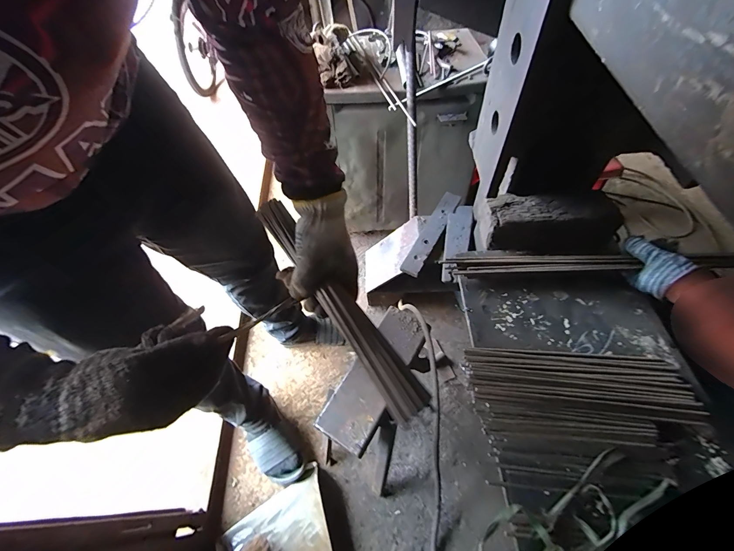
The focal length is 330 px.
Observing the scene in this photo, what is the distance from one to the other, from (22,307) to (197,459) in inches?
23.98

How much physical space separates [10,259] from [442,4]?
68.6 centimetres

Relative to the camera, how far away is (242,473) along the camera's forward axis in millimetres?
801

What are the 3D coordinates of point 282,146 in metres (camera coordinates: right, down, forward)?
(-0.093, -0.141, 0.361)

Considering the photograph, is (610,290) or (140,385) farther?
(610,290)

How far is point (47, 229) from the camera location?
0.41 metres

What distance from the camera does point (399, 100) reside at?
74.1 cm

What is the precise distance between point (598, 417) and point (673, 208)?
1157mm

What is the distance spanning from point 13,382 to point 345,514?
0.71 metres

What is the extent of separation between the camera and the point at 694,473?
440mm

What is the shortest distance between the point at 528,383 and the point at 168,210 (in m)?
0.62

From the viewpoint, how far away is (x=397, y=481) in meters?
0.79

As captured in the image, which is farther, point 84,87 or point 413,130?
point 413,130

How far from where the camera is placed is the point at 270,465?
0.76 m

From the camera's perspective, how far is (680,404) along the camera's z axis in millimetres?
473

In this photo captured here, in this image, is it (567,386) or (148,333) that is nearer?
(148,333)

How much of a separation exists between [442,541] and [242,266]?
0.73m

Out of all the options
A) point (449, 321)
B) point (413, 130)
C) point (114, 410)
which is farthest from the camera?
point (449, 321)

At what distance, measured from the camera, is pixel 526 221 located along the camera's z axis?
1.958 ft

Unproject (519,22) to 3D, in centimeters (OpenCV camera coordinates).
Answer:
(17.3, -28.6, 37.4)

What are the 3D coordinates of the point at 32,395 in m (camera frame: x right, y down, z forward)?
(-0.253, 0.090, 0.249)

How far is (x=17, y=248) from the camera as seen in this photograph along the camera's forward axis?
38.5 centimetres

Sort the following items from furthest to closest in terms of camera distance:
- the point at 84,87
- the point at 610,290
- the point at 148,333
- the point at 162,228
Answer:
1. the point at 610,290
2. the point at 162,228
3. the point at 148,333
4. the point at 84,87
